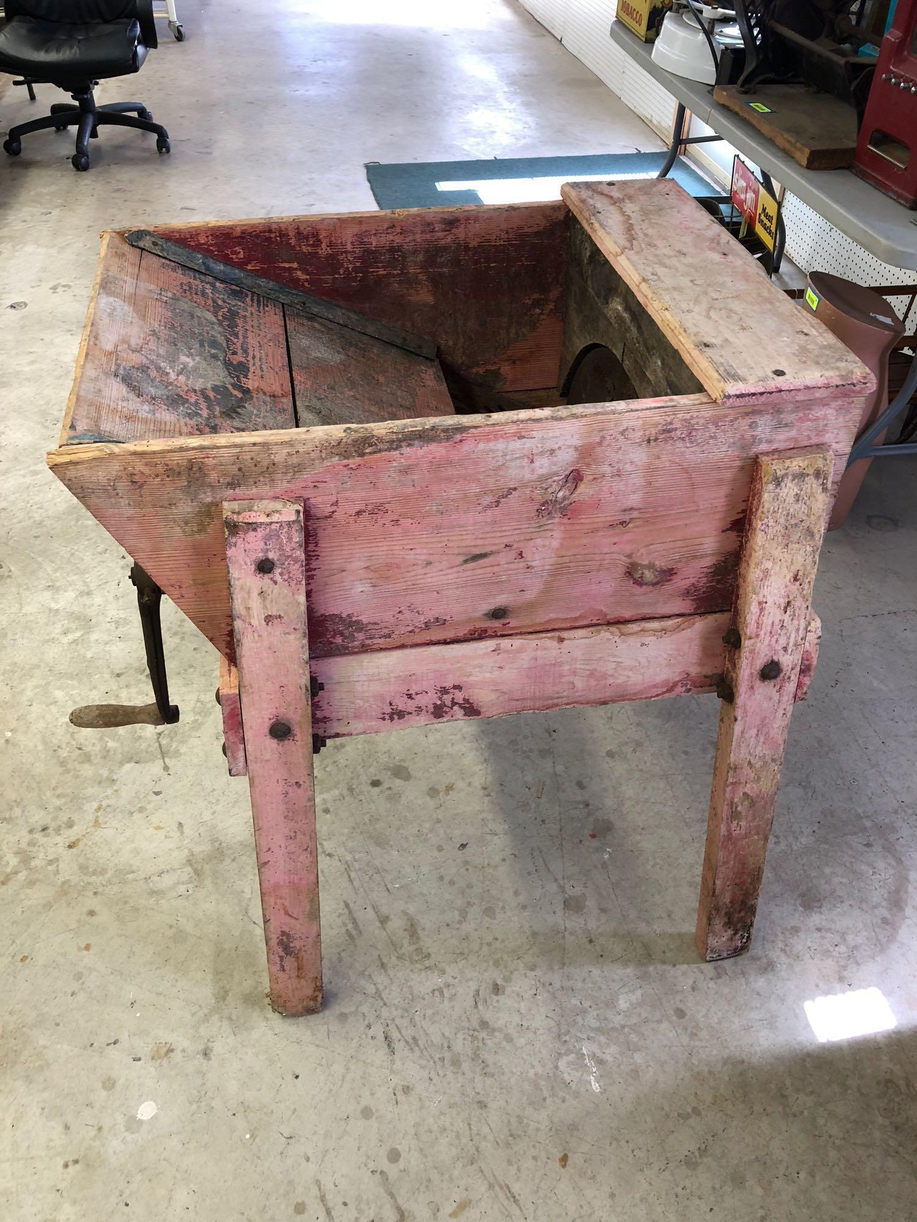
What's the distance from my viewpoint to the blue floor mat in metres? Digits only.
4.14

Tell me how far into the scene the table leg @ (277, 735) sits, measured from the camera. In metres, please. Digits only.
1.75

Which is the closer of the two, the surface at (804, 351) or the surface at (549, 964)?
surface at (804, 351)

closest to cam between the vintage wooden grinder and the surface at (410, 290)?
vintage wooden grinder

